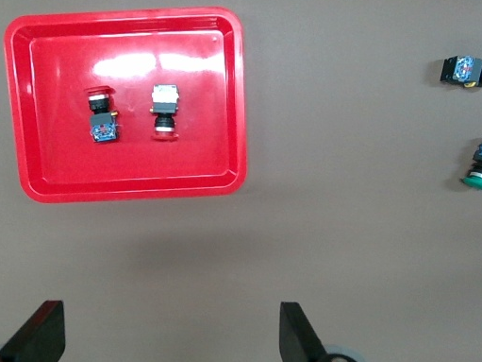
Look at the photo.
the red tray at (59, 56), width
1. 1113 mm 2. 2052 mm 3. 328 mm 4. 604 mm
3. 328 mm
